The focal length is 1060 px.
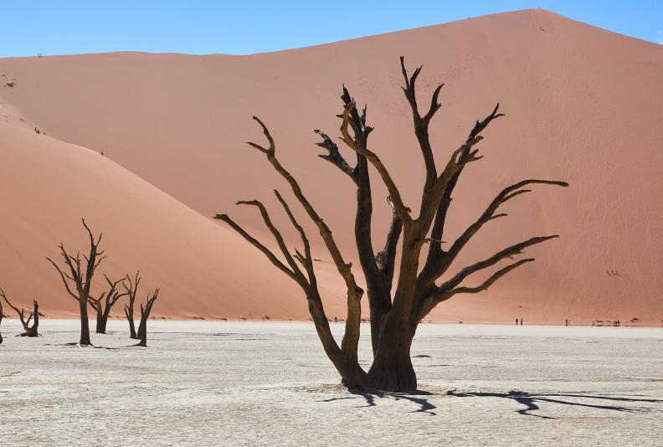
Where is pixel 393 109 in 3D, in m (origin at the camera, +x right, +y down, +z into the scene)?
(4.39, -8.05, 74.72)

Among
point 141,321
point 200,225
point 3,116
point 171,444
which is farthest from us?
point 3,116

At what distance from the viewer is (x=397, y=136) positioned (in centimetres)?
7144

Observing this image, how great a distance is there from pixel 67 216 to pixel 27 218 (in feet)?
6.86

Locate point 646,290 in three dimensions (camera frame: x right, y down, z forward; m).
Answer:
(17.36, 3.66, 59.10)

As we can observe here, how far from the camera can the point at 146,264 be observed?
147 feet

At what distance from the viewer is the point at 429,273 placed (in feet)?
35.2

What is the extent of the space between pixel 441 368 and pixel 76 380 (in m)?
5.48

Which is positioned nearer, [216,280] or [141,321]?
[141,321]

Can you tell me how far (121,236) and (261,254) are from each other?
9.26 meters

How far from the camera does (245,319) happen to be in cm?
4437

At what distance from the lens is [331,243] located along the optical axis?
10.6m

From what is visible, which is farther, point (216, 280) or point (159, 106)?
point (159, 106)

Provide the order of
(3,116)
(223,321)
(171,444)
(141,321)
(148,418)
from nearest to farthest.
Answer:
1. (171,444)
2. (148,418)
3. (141,321)
4. (223,321)
5. (3,116)

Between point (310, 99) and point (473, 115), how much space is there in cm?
1203

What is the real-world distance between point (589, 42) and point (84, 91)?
123 feet

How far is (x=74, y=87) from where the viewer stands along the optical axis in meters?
76.2

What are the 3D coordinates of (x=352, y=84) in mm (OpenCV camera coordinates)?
(1510, -10270, 78031)

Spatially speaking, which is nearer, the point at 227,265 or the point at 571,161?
the point at 227,265

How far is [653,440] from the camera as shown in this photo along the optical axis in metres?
7.07

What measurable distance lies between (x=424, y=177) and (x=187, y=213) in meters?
20.3

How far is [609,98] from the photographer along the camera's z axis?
7328 centimetres

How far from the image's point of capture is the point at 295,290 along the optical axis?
164 ft
